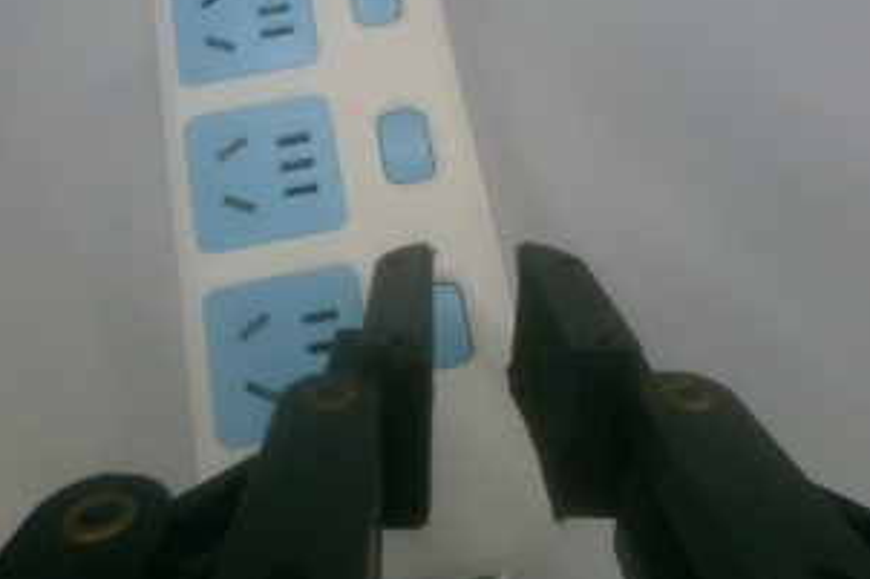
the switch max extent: 1.8 centimeters
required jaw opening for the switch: 1.2 centimeters
